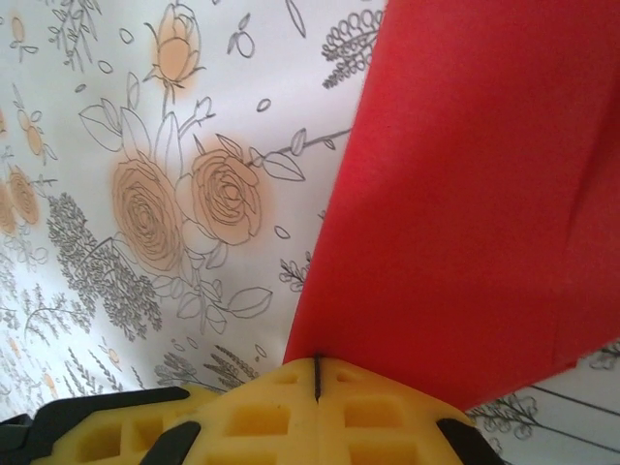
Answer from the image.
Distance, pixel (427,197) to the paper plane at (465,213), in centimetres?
About 0.7 cm apart.
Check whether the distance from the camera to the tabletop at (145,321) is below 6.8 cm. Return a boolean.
False
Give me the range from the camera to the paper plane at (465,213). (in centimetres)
6.2 cm, roughly.
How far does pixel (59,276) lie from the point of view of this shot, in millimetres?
189 mm from the camera.
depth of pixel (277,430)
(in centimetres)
Close to 7.1 cm.
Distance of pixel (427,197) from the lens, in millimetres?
Estimated at 65 mm.
